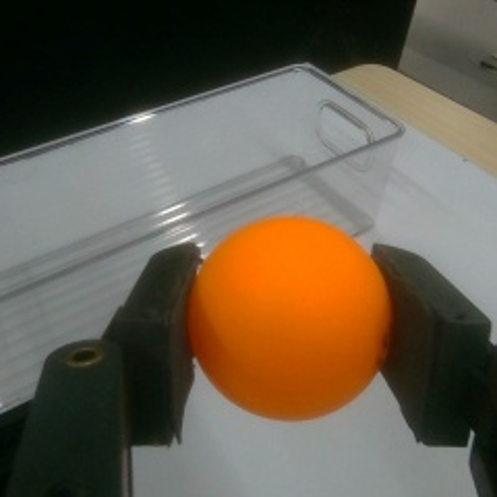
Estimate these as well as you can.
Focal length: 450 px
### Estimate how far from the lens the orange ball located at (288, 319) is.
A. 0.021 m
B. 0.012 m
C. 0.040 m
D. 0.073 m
D

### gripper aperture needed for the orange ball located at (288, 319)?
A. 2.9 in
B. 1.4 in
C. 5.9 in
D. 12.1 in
B

